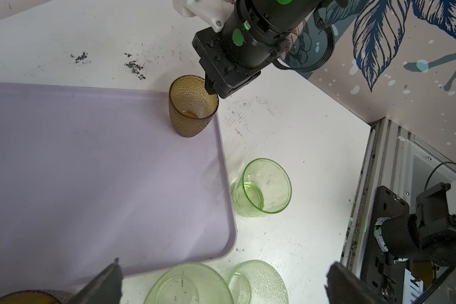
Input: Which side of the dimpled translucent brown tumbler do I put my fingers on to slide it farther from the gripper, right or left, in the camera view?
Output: right
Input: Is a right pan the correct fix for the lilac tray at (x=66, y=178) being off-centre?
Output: no
